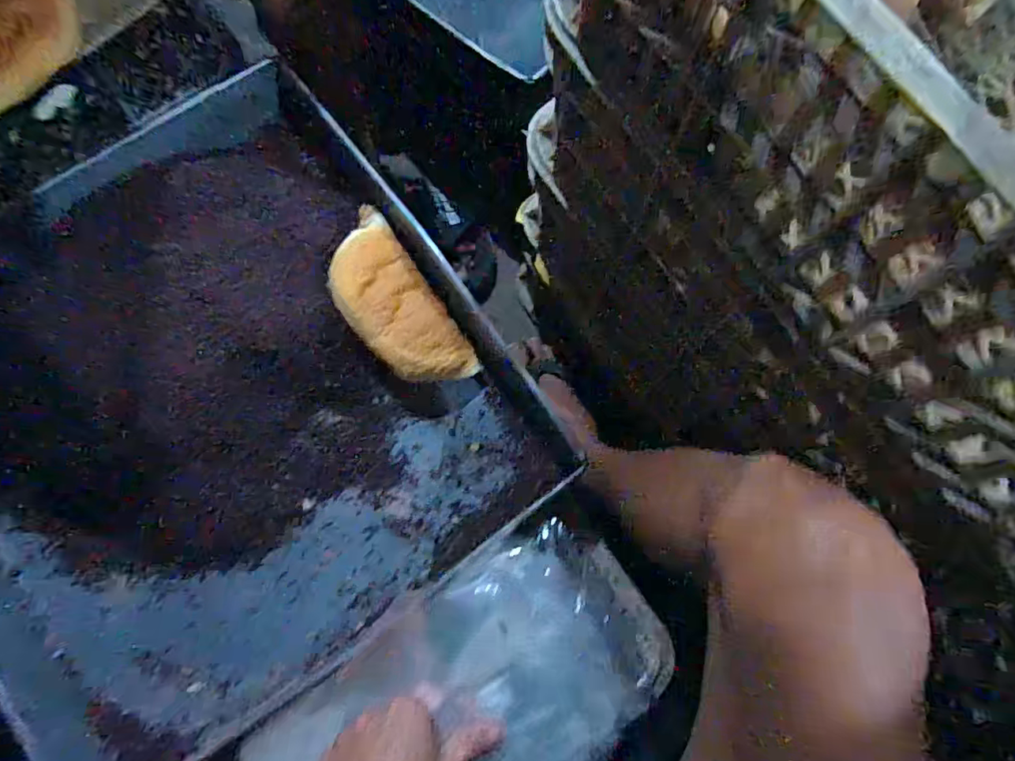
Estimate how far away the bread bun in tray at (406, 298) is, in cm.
48.5
